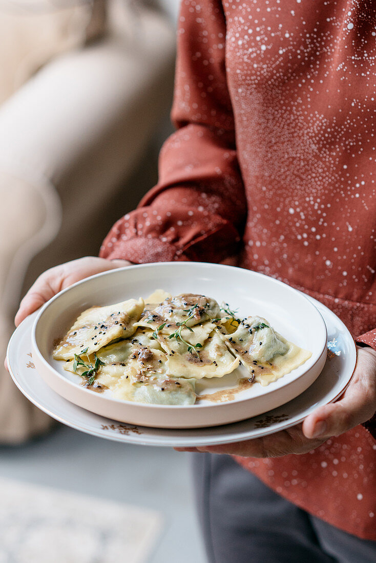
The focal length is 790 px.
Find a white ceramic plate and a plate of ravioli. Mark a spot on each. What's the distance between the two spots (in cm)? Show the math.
White ceramic plate: pixel (195, 435), depth: about 52.3 cm
Plate of ravioli: pixel (178, 343), depth: about 62.3 cm
Gap across the image: about 5.5 cm
Depth gap = 62.3 - 52.3 = 10.0 cm
Straight-line distance = sqrt(gap across the image^2 + depth gap^2) = sqrt(5.5^2 + 10.0^2) = 11.4 cm
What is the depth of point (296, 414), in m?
0.540
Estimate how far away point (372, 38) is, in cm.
59.3
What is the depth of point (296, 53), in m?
0.622
